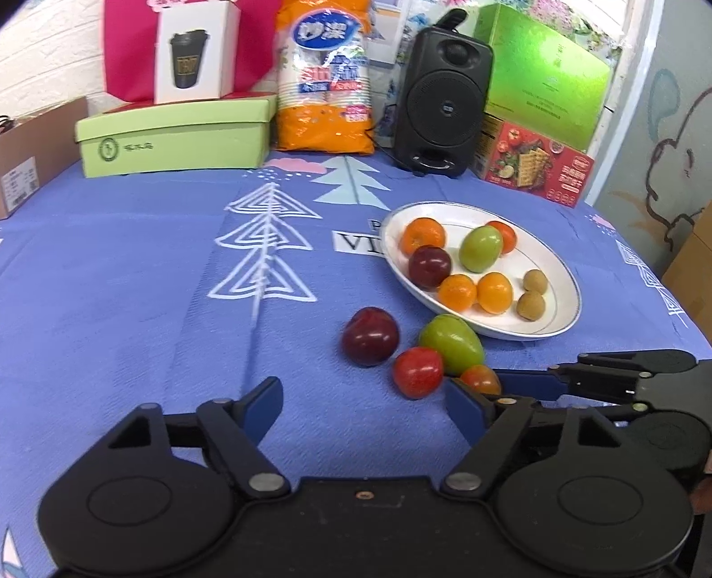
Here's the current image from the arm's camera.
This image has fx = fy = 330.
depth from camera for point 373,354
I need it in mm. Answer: I'd say 197 millimetres.
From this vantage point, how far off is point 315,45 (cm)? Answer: 37 centimetres or so.
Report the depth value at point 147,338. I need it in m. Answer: Approximately 0.18 metres.
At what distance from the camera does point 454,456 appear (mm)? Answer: About 165 millimetres.
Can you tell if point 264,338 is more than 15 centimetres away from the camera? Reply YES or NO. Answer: YES
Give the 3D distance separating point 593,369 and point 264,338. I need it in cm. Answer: Roughly 20 centimetres in a straight line.
